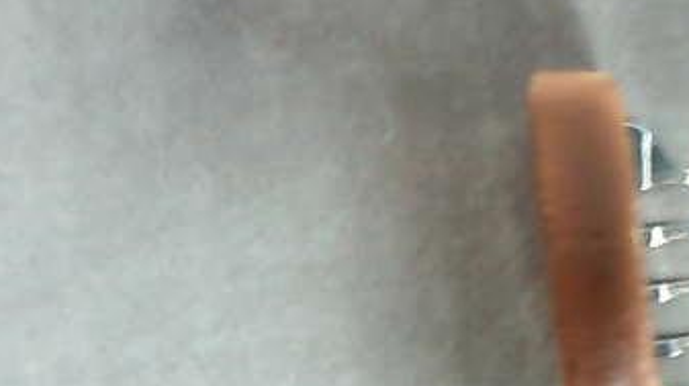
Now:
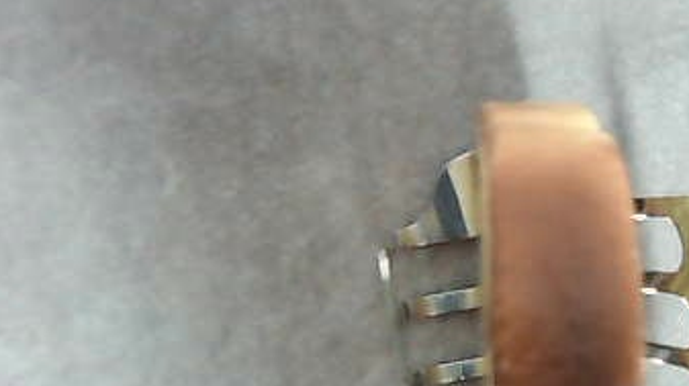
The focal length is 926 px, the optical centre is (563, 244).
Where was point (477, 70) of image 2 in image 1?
[625, 57]
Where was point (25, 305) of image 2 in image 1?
[279, 216]
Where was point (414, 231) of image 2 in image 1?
hidden
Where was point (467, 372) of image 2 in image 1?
hidden
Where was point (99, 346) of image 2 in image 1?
[328, 252]
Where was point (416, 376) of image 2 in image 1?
hidden
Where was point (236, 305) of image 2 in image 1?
[429, 229]
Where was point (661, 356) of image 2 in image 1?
out of view
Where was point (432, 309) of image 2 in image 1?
hidden
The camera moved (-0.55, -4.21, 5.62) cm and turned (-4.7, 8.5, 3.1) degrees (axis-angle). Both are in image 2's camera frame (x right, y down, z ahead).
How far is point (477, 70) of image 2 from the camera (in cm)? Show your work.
In image 1: (625, 57)
Lens distortion: small
Without the rotation = (625, 57) rotated by (4.7, -8.5, -3.1) degrees = (475, -24)
Parallax in y = -24 - 70 = -94 px
Pixels from centre = -24 - 244 = -268 px
Depth = (focal length * move down - pixels from centre * move ahead) / parallax = (926 * (-4.21) - (-268) * 5.62) / (-94) = (-3898.46 - (-1506.16)) / (-94) = -2392.3 / (-94) = 25.5 cm
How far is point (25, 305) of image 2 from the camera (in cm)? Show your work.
In image 1: (279, 216)
Lens distortion: small
Without the rotation = (279, 216) rotated by (4.7, -8.5, -3.1) degrees = (115, 156)
Parallax in y = 156 - 305 = -149 px
Pixels from centre = 156 - 244 = -88 px
Depth = (focal length * move down - pixels from centre * move ahead) / parallax = (926 * (-4.21) - (-88) * 5.62) / (-149) = (-3898.46 - (-494.56)) / (-149) = -3403.9 / (-149) = 22.8 cm
